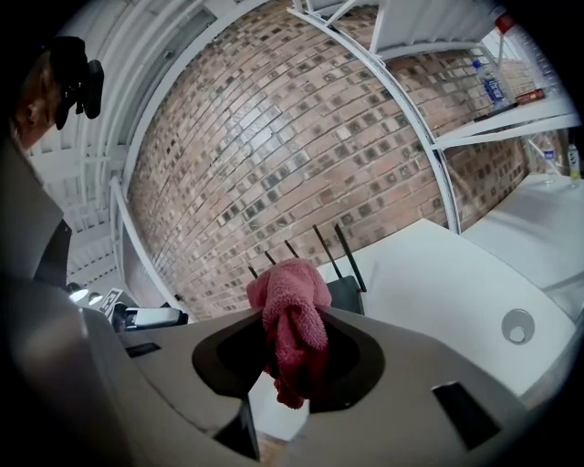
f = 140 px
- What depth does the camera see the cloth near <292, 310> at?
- 79 millimetres
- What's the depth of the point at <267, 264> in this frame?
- 742 millimetres
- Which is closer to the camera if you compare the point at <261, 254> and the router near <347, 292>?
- The router near <347, 292>
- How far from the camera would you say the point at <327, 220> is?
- 580 millimetres
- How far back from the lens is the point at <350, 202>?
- 530 millimetres
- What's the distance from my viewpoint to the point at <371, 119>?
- 402 millimetres
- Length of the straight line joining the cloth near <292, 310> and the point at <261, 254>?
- 678 millimetres
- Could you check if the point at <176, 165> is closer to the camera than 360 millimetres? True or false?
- False
